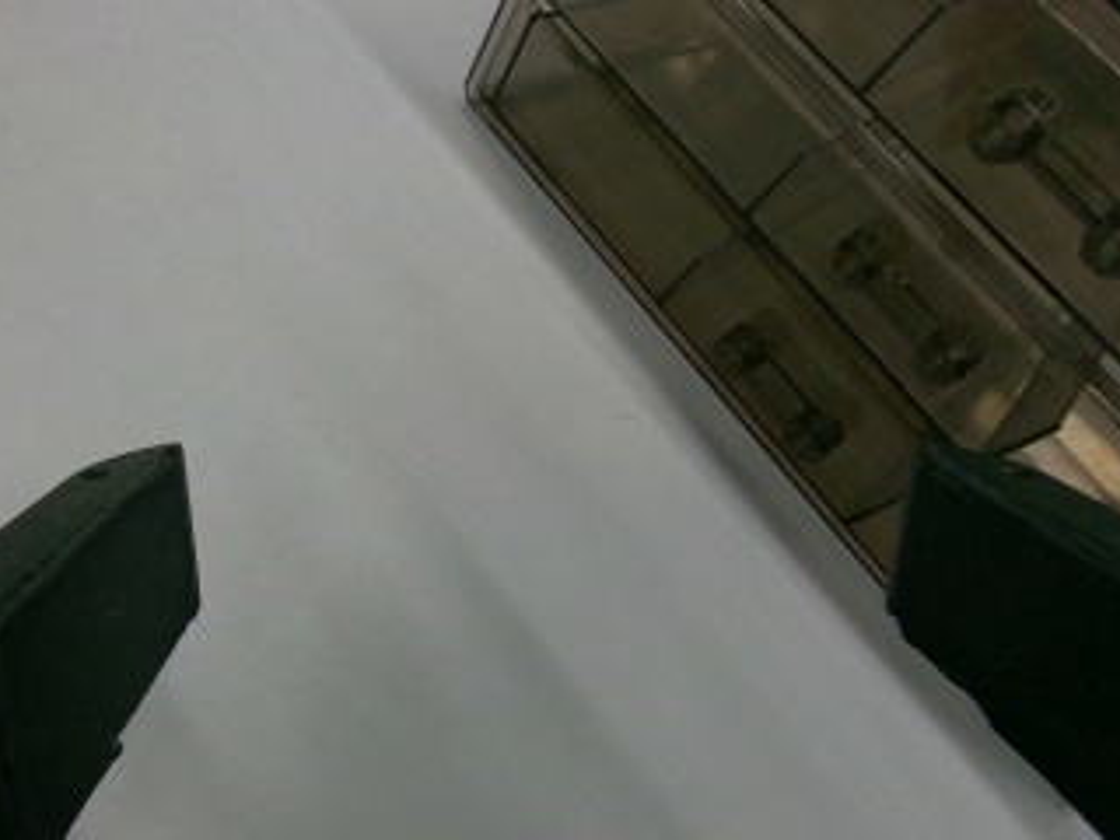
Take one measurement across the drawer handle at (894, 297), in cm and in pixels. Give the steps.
Actual span ≈ 3.4 cm
Edges: (840, 241), (966, 372)
Apparent span = √((966 - 840)² + (372 - 241)²) = 182 px
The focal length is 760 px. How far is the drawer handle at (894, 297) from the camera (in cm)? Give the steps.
Depth = focal length × actual span / apparent span = 760 × 3.4 / 182 = 14.2 cm
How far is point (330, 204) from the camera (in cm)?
17.8
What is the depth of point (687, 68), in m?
0.164
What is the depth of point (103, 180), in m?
0.159
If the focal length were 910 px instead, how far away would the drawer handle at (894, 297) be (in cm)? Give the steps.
Depth = focal length × actual span / apparent span = 910 × 3.4 / 182 = 17.0 cm
